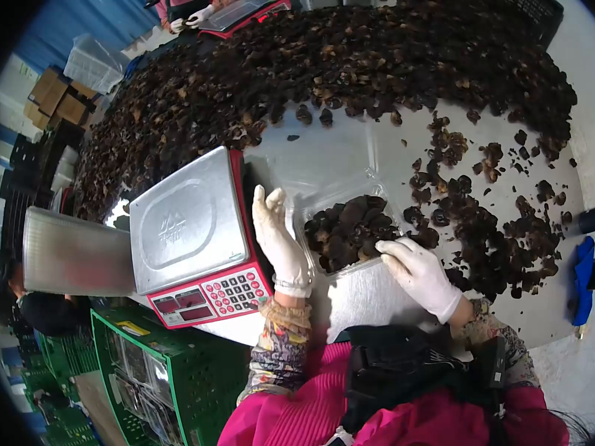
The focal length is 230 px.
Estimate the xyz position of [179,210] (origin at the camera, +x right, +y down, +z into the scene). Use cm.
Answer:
(-22.4, -2.3, 39.4)

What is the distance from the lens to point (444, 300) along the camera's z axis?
0.247 metres

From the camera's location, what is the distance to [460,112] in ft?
1.317

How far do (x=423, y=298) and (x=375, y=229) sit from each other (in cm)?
15.1

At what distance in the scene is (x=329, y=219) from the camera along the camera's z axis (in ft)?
1.233

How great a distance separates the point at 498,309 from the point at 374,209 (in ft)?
1.116

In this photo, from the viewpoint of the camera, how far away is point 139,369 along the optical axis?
410mm

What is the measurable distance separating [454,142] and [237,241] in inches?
18.67

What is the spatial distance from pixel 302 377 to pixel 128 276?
23.64 inches

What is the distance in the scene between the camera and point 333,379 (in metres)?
0.223

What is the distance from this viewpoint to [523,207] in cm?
30.7

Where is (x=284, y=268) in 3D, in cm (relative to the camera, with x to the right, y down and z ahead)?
(-1.8, 6.4, 31.4)

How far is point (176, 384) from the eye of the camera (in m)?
0.330

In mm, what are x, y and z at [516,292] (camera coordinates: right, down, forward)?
(442, 141, 283)

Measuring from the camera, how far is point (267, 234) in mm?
317

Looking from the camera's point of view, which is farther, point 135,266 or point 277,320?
point 135,266

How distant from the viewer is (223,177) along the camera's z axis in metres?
0.382

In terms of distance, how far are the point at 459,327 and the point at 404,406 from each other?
15.1 centimetres

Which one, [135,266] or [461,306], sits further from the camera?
[135,266]

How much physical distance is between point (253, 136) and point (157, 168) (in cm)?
29.3

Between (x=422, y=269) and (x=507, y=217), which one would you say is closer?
(x=422, y=269)
